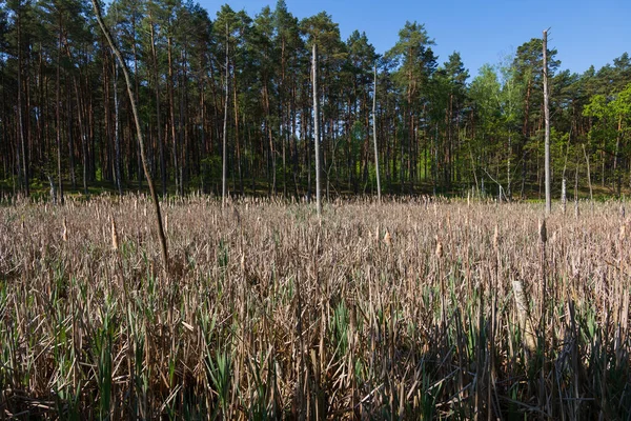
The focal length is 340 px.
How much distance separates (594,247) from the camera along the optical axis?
3.75m

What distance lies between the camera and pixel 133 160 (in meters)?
32.7

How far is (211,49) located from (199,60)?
62.6 inches

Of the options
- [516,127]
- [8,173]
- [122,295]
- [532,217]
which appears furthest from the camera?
[516,127]

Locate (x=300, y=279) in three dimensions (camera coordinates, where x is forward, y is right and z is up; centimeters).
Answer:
(240, -11, -48)

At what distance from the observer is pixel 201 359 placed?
4.41ft

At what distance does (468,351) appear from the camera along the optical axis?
1415mm

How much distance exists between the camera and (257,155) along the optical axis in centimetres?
3778

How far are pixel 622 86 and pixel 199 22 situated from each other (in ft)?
145

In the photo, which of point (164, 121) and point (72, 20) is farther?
point (164, 121)

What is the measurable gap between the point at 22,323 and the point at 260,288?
1.36m

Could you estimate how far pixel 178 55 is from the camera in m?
23.7

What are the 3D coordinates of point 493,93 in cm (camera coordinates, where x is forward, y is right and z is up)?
(3359, 1753, 1153)

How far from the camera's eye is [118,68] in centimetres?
2391

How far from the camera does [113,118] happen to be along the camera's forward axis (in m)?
30.8

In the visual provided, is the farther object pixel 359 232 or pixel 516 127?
pixel 516 127

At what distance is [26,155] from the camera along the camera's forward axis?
2183 centimetres

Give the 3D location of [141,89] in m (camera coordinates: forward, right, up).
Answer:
(27.45, -13.99, 9.68)

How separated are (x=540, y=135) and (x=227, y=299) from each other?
35.0m

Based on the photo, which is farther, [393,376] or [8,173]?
[8,173]

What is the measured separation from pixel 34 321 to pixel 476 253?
375 centimetres

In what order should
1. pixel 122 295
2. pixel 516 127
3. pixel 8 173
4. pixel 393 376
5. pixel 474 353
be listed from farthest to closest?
pixel 516 127 → pixel 8 173 → pixel 122 295 → pixel 474 353 → pixel 393 376

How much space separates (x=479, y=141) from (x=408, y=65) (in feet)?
30.0
